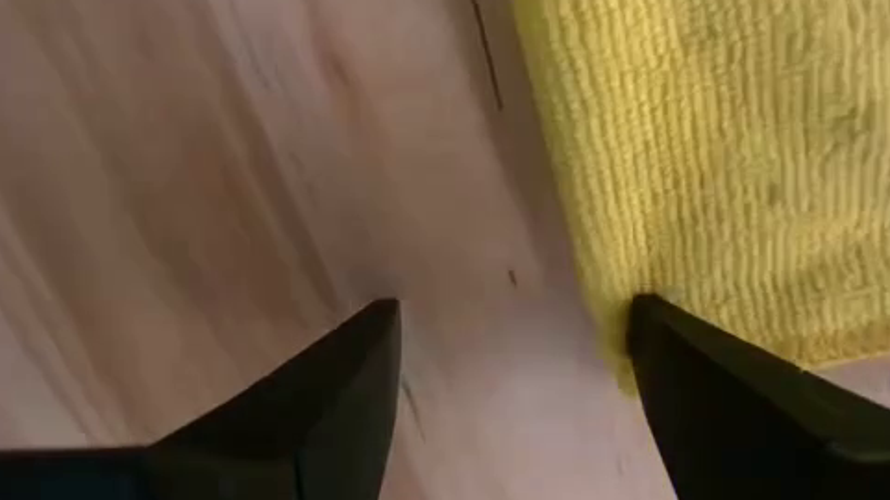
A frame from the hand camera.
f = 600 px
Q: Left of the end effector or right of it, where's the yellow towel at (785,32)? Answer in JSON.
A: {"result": "right"}
